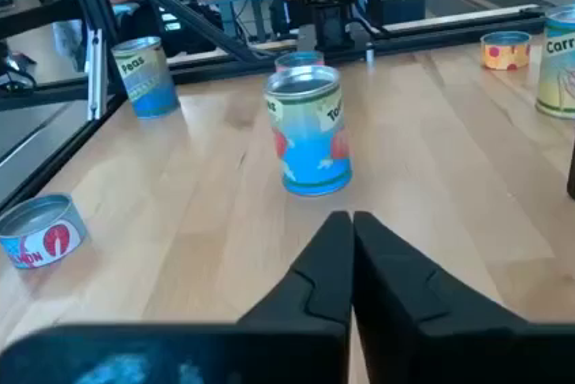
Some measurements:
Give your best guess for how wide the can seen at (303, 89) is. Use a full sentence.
In reality, the can seen at (303, 89) is 6.1 centimetres wide.
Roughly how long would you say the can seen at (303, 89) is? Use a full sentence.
The maximum extent of the can seen at (303, 89) is roughly 11.3 centimetres.
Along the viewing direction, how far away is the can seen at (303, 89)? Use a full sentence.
The camera sees the can seen at (303, 89) at a depth of 36.8 centimetres.
